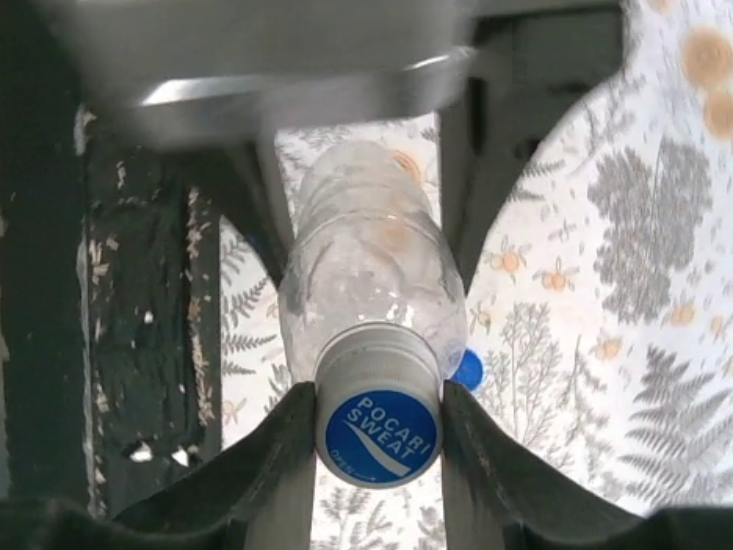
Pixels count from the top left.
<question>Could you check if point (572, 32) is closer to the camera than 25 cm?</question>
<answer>yes</answer>
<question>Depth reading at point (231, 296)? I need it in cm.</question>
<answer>~41.4 cm</answer>
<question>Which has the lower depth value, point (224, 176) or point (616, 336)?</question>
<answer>point (224, 176)</answer>
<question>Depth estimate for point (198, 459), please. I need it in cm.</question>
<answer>~41.8 cm</answer>
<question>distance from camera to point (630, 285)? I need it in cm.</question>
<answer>~42.4 cm</answer>
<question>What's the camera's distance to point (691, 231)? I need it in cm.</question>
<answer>~42.6 cm</answer>
